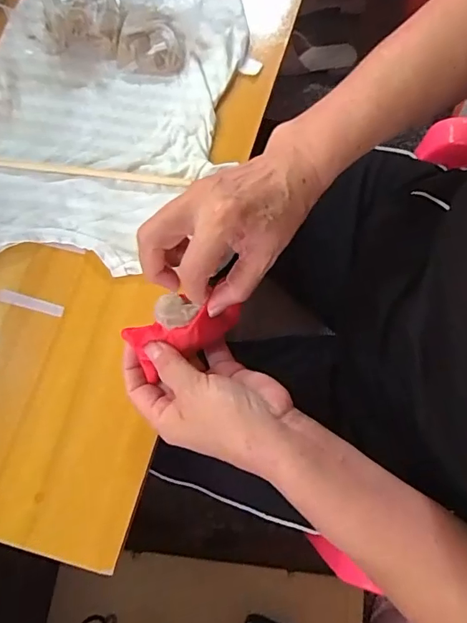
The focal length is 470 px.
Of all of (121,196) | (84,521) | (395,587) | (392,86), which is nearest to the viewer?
(395,587)

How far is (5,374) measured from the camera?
409 mm

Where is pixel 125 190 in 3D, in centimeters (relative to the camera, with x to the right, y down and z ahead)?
(-10.0, -11.4, 44.2)

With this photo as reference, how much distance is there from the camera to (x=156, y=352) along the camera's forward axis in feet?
1.124

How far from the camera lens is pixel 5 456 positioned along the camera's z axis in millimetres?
392

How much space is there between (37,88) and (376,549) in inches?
19.67

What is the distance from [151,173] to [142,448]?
246mm

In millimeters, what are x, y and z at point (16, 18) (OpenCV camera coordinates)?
(-217, -296, 480)

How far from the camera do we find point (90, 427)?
1.298ft

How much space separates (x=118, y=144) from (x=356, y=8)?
0.934 m

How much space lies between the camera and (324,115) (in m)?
0.332

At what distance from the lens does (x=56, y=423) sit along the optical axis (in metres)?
0.398

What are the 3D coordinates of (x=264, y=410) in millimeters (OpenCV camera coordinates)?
(20, 62, 299)

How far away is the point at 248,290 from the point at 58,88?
1.039 feet

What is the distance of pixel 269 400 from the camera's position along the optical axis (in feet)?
1.017

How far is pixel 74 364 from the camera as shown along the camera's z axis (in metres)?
0.410

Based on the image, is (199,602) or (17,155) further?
(199,602)

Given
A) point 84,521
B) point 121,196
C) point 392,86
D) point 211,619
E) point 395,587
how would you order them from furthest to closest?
point 211,619, point 121,196, point 84,521, point 392,86, point 395,587

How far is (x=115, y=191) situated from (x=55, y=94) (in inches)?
4.97

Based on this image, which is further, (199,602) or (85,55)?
(199,602)

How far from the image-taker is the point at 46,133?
460mm

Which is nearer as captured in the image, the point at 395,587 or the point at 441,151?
the point at 395,587

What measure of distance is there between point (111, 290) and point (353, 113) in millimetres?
248
